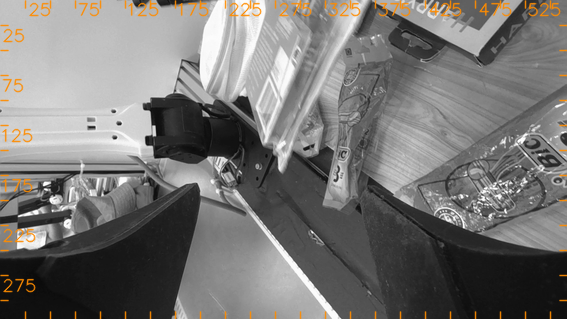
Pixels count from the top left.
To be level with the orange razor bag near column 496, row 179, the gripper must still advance 0.04 m.
